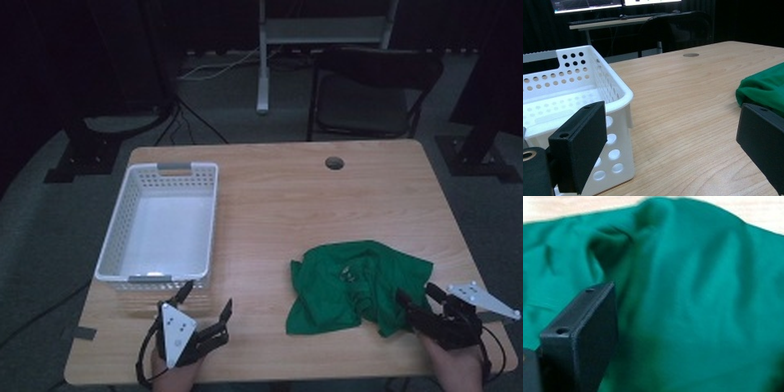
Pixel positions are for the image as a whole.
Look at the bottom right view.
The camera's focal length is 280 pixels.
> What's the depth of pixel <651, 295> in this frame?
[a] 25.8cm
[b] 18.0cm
b
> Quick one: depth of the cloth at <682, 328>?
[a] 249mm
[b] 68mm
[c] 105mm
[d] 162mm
d
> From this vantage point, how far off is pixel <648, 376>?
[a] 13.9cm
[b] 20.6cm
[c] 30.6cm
a
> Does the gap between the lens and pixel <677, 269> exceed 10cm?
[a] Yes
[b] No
a
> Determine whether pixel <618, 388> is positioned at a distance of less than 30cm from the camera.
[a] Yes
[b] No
a
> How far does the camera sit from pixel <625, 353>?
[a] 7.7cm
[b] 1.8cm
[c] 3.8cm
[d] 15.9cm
d
